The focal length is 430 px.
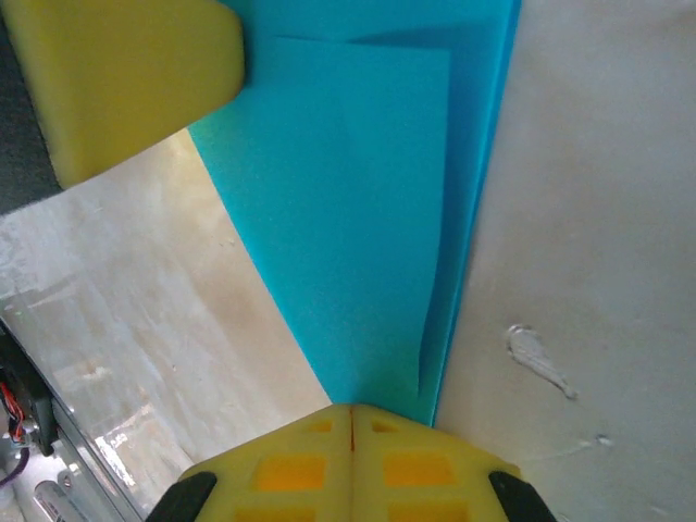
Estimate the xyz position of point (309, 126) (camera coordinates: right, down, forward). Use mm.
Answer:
(-7, -26, 80)

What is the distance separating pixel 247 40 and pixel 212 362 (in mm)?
90

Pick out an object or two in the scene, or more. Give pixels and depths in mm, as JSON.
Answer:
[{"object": "layered paper", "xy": [359, 218], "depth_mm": 78}]

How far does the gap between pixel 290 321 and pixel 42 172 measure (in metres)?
0.056

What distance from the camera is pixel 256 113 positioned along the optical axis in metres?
0.088

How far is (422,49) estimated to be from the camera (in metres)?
0.062

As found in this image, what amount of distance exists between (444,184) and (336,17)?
33 mm

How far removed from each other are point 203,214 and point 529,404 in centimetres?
8.7

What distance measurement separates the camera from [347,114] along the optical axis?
74 mm

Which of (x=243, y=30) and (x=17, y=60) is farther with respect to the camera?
(x=243, y=30)

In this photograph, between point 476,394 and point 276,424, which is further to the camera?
point 276,424

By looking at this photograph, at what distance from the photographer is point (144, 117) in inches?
2.79

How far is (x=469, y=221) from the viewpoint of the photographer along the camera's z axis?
2.55 inches

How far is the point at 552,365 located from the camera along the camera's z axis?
0.063m

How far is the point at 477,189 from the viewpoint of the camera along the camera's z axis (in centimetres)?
6.3

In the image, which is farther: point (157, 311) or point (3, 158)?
point (157, 311)

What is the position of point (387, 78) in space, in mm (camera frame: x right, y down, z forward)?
(6, -29, 67)

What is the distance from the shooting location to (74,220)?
0.173 m
